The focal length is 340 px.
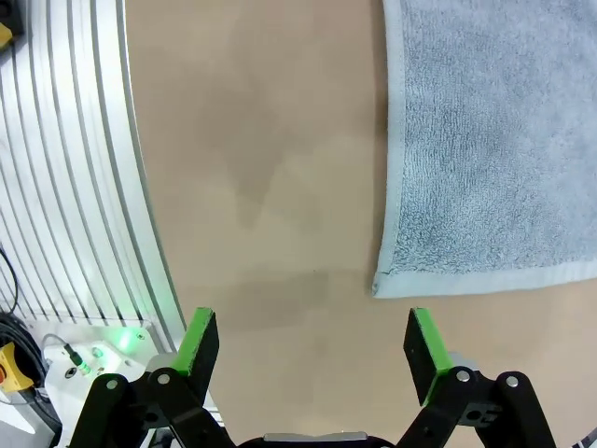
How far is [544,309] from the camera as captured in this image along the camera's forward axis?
0.202 metres

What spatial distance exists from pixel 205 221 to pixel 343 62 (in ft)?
0.341

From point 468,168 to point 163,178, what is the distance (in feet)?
0.514

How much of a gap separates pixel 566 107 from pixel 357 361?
209mm

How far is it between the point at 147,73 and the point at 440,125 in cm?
14.3

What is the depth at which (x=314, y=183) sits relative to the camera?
16.2cm

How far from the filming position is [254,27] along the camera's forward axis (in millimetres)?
130

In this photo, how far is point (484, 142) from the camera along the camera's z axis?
0.497ft

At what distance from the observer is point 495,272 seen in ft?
0.608

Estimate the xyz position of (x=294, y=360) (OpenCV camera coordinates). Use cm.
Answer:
(-0.4, 8.7, 21.5)

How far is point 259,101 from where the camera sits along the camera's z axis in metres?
0.145

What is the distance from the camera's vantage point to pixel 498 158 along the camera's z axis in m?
0.155

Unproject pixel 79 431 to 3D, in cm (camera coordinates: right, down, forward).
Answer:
(-5.9, 5.4, 6.5)

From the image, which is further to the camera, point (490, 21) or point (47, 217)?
point (47, 217)

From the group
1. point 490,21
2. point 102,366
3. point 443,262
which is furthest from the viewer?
point 102,366

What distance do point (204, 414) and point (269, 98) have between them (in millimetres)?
128

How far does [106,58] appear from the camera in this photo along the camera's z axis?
0.829 ft

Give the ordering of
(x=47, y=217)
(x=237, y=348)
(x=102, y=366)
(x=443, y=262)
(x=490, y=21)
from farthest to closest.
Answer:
1. (x=102, y=366)
2. (x=47, y=217)
3. (x=237, y=348)
4. (x=443, y=262)
5. (x=490, y=21)

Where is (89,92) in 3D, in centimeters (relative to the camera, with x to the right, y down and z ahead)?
(-20.6, -13.4, 26.5)

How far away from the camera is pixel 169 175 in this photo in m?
0.160

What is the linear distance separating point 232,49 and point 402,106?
82 millimetres

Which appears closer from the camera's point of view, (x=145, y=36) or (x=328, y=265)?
(x=145, y=36)

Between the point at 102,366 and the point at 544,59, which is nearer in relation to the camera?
the point at 544,59
